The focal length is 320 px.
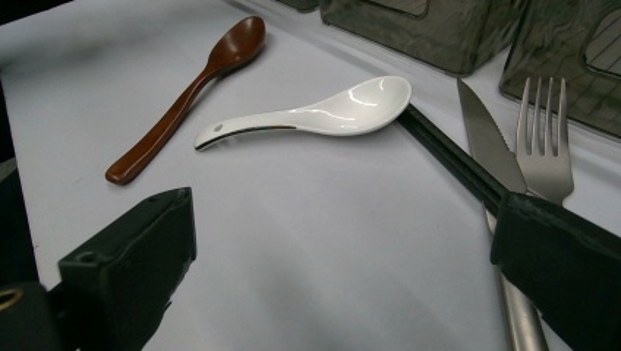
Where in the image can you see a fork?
(547,154)

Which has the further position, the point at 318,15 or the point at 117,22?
the point at 117,22

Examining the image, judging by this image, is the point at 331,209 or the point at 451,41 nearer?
the point at 331,209

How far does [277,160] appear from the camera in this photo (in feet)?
0.613

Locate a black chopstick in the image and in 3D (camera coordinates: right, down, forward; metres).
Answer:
(447, 154), at (0.071, -0.011, 0.165)

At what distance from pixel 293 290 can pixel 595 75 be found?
173 millimetres

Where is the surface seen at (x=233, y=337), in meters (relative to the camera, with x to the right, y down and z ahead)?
(-0.031, 0.065, 0.126)

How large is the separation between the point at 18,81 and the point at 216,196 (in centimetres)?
28.4

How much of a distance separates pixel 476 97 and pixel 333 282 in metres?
0.145

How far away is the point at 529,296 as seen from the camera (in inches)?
2.93

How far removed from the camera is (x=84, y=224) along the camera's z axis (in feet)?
0.578

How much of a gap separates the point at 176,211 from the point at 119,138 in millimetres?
188

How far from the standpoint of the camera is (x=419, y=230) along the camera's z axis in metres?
0.145

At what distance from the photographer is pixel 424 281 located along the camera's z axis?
130 millimetres

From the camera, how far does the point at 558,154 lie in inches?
6.15

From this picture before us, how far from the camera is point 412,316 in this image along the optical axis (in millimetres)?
122

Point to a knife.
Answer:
(486, 146)

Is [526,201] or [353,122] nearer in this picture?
[526,201]

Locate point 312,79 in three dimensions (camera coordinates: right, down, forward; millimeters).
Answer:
(2, -71, 235)

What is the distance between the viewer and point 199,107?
9.20 inches
